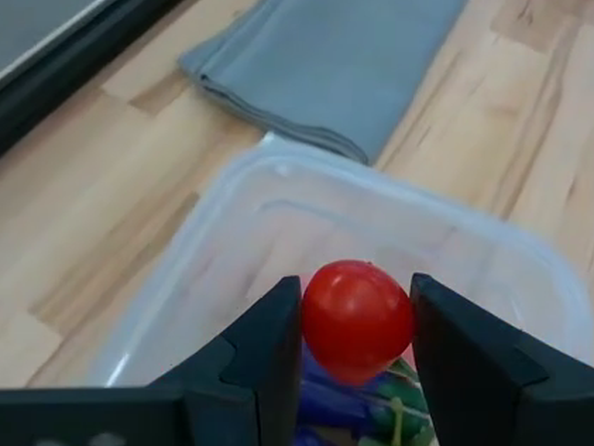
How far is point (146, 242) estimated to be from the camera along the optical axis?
22.7cm

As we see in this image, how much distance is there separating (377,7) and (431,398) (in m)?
0.26

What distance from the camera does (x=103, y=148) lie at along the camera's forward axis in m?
0.25

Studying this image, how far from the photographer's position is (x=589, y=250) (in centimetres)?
23.8

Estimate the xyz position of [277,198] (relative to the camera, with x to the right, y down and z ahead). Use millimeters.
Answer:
(-10, -13, 242)

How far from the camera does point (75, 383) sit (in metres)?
0.20

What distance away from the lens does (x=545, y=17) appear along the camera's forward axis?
32.1cm

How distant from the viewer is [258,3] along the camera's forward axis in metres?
0.29

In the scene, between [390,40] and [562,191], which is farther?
[390,40]

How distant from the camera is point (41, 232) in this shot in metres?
0.23

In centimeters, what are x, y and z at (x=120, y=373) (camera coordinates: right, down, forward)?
(-7.5, 6.4, 19.8)

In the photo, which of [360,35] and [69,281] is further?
[360,35]

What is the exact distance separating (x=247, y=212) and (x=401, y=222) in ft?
0.27

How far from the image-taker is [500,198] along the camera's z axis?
24.9cm

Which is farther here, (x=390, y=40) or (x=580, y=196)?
(x=390, y=40)

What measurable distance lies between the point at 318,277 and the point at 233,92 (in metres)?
0.18

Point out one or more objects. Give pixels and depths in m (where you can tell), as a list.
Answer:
- red tomato (356,316): 0.089 m
- tupperware (519,264)

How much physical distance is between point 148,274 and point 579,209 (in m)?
0.23
